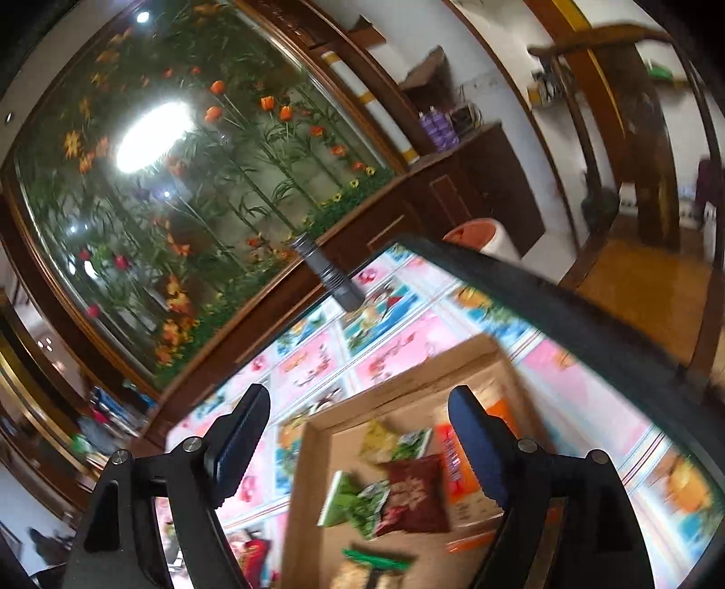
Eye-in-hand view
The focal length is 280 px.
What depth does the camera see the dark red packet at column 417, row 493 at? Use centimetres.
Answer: 14.9
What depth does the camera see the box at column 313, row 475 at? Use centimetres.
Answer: 23.4
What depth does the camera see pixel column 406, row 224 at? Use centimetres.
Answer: 128.6
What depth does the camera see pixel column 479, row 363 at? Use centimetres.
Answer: 22.1
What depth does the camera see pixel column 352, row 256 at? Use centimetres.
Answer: 127.6
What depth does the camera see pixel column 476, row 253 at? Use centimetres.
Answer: 36.5
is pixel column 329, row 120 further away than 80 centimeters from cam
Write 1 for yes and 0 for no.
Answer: 1
